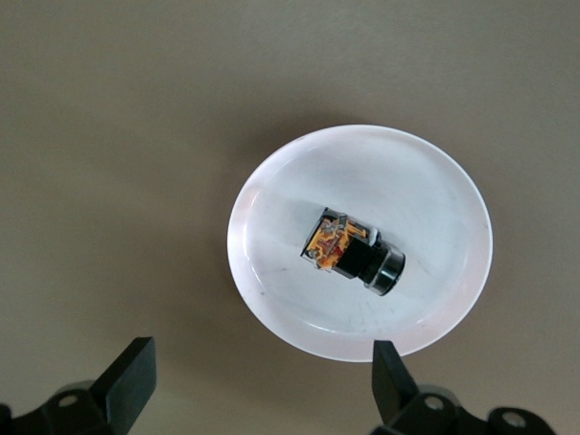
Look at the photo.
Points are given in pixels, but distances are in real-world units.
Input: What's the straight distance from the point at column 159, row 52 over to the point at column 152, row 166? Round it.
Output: approximately 8 cm
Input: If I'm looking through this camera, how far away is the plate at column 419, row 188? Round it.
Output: approximately 26 cm
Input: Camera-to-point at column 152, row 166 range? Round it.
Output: approximately 28 cm
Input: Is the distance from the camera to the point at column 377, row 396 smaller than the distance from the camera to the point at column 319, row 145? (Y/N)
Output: Y
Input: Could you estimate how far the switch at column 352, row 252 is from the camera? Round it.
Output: approximately 25 cm
